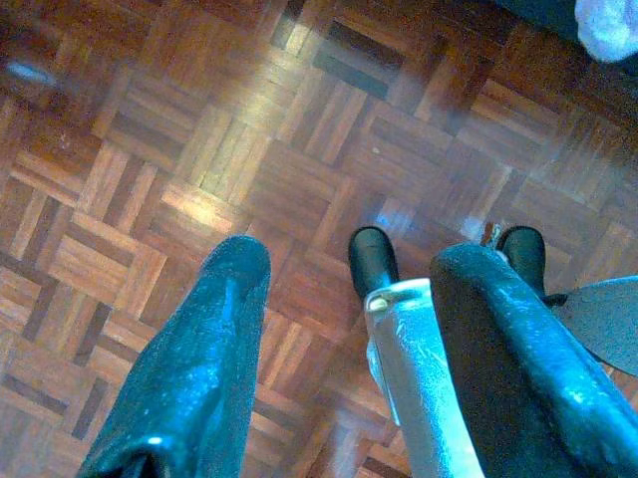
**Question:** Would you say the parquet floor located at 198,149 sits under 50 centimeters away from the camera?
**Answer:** no

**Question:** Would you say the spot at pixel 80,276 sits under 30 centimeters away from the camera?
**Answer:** no

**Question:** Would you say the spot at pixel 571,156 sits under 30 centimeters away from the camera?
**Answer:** no

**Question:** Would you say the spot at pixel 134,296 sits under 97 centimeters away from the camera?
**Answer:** yes

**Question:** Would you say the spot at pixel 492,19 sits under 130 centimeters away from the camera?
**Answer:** yes

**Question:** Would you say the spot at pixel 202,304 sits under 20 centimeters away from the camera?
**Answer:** yes

